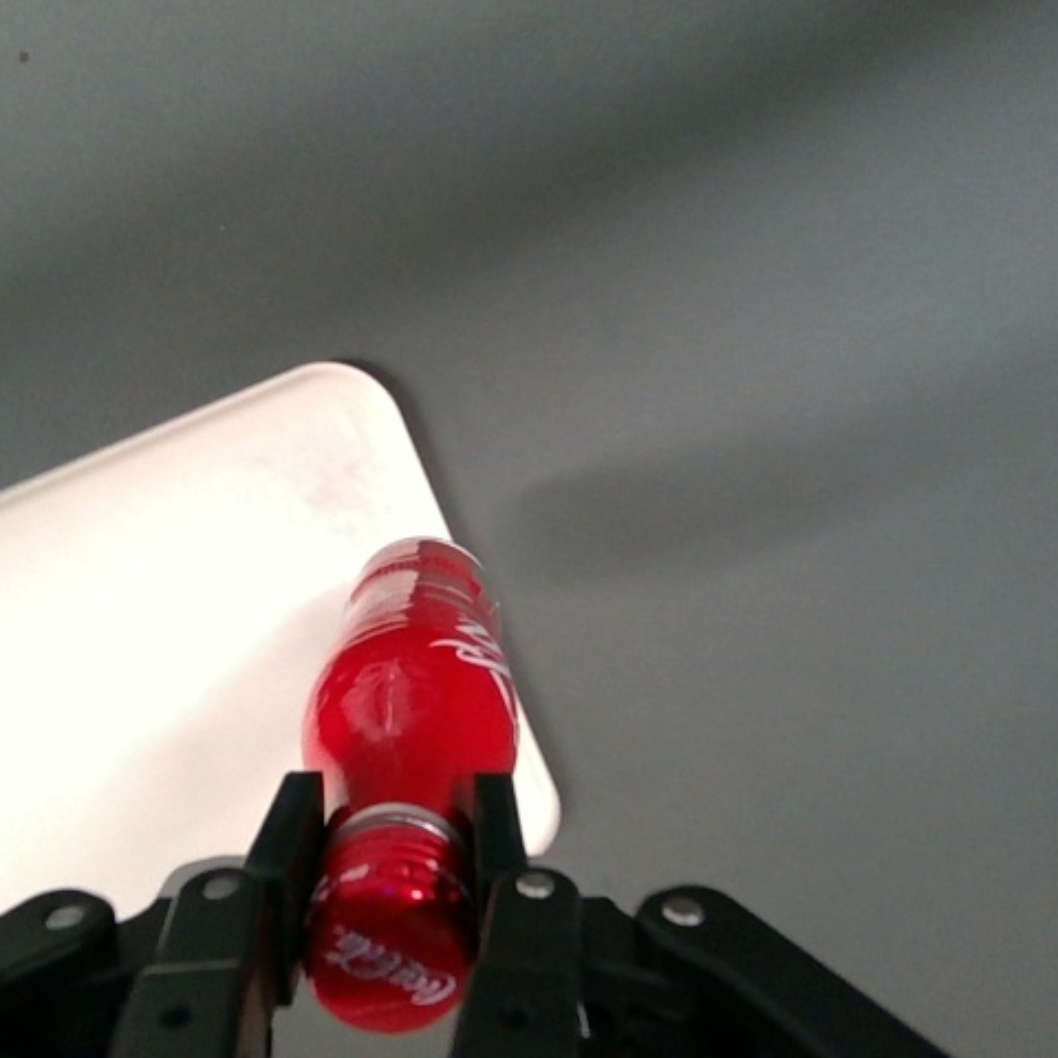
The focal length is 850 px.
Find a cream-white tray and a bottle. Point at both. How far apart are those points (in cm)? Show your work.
Cream-white tray: pixel (40, 693), depth ≈ 41.1 cm
Bottle: pixel (413, 710), depth ≈ 17.0 cm
Gap across the image ≈ 19.3 cm
Depth gap = 41.1 - 17.0 = 24.1 cm
Total distance = sqrt(gap across the image^2 + depth gap^2) = sqrt(19.3^2 + 24.1^2) = 30.9 cm
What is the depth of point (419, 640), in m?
0.190
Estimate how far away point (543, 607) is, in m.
0.402
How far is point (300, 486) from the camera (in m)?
0.391
